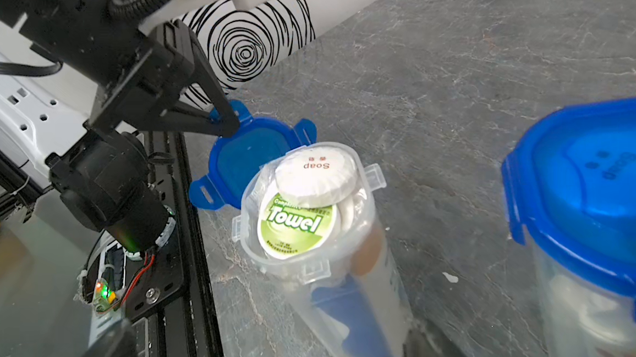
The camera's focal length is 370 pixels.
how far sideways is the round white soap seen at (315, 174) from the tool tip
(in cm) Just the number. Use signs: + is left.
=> -2.1
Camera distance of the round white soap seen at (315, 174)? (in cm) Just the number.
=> 19.9
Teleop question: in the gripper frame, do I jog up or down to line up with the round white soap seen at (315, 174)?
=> down
